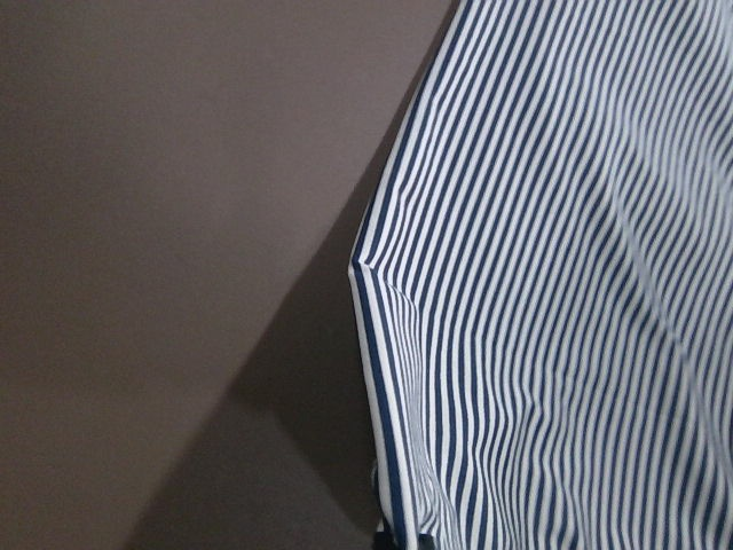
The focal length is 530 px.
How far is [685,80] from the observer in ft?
1.09

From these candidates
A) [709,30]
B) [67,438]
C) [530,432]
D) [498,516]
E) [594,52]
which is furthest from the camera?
[709,30]

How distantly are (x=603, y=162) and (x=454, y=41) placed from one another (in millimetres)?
107

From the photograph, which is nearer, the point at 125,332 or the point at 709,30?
the point at 125,332

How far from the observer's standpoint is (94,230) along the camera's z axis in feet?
0.76

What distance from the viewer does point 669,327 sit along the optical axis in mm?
311

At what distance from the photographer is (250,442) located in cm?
24.9

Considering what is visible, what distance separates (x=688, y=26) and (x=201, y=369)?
1.162 ft

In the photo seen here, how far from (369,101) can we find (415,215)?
2.45 inches

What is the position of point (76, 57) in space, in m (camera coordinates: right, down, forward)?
(-0.129, -0.097, 0.235)

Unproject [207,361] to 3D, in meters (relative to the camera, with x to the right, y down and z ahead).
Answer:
(-0.073, 0.038, 0.244)

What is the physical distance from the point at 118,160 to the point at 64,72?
44 millimetres

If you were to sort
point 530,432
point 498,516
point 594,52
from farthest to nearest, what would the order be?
1. point 594,52
2. point 530,432
3. point 498,516

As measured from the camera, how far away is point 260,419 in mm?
250

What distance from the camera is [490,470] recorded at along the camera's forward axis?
0.876 feet

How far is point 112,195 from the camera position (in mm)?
236

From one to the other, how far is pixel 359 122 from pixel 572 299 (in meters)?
0.15

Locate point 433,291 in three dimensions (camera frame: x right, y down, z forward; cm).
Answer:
(3.4, 0.7, 27.3)

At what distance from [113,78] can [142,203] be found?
5.8 centimetres

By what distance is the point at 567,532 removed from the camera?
0.892 feet

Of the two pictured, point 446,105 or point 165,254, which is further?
point 446,105

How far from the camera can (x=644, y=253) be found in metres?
0.31
